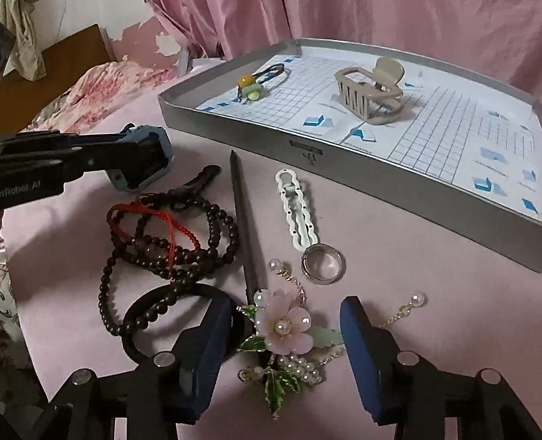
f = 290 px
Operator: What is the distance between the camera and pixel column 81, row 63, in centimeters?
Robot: 172.9 cm
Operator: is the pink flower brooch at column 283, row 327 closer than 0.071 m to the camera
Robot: no
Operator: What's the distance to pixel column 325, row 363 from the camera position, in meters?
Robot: 0.108 m
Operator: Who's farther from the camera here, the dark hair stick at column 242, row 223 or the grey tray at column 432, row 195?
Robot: the dark hair stick
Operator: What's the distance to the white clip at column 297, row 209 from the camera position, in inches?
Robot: 6.6 in
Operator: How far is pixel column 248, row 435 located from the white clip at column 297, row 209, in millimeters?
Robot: 121 mm
